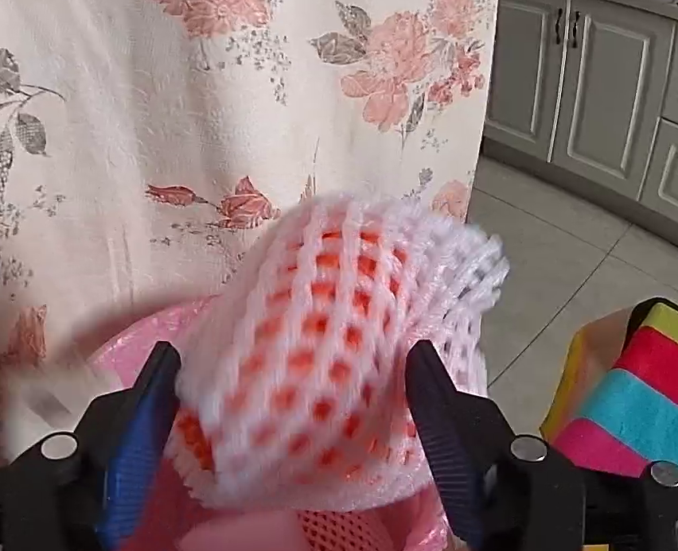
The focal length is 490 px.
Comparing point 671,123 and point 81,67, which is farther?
point 671,123

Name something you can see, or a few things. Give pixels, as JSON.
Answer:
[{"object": "white-and-orange foam net", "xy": [329, 344]}]

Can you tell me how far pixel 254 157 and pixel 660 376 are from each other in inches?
14.93

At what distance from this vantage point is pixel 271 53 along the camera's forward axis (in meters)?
0.305

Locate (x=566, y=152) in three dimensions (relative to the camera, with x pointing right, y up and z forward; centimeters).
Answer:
(85.8, 43.9, 165.1)

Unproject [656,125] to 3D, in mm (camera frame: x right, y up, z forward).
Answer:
(1065, 461, 1315)

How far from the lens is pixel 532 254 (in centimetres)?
148.4

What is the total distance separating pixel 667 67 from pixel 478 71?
1197mm

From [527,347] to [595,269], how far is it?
0.435 meters

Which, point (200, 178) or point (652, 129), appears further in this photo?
point (652, 129)

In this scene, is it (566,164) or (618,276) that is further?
(566,164)

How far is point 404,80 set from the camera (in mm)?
428

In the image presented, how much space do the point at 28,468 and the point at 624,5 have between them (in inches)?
68.12

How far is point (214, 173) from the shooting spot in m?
0.325

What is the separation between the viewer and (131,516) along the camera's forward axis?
0.256 ft

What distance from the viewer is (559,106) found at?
62.36 inches

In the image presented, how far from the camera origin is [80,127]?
0.888 ft

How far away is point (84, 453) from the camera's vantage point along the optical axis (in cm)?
7.5
